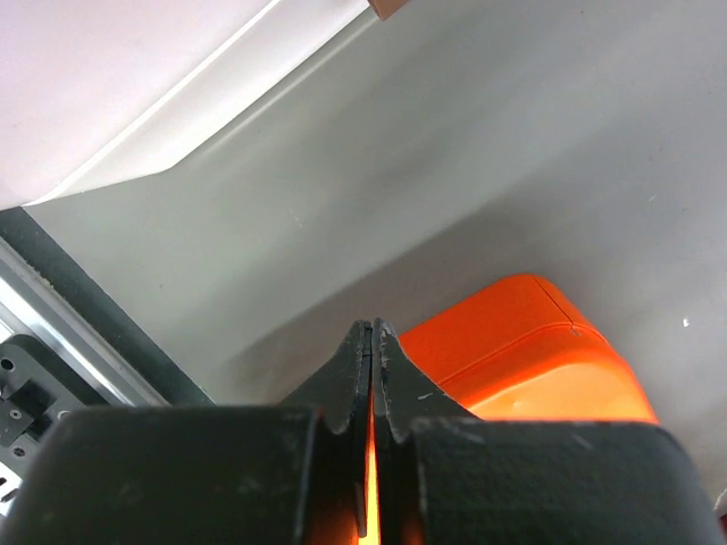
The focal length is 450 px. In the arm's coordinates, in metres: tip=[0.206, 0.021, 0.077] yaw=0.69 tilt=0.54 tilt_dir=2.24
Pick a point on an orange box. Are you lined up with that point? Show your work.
Orange box: pixel (514, 351)
Going straight down, the gripper lands at: (371, 269)
Offset right in the picture ~ 0.052 m
Offset up in the picture ~ -0.013 m
Picture right, in the arm's axes = (cos(yaw), sin(yaw)) = (cos(0.69), sin(0.69)) = (0.771, 0.637)
Picture up, in the arm's axes = (-sin(yaw), cos(yaw)) = (-0.637, 0.771)
Move = offset right * picture right + offset up * picture up = 0.052 * (0.771, 0.637) + (-0.013) * (-0.637, 0.771) = (0.048, 0.023) m
Goal = tip + move = (0.206, 0.021) + (0.048, 0.023) = (0.254, 0.044) m
Length of the move = sqrt(0.048**2 + 0.023**2) = 0.053 m
Lined up (within 0.02 m)? 0.053 >= 0.02, so no
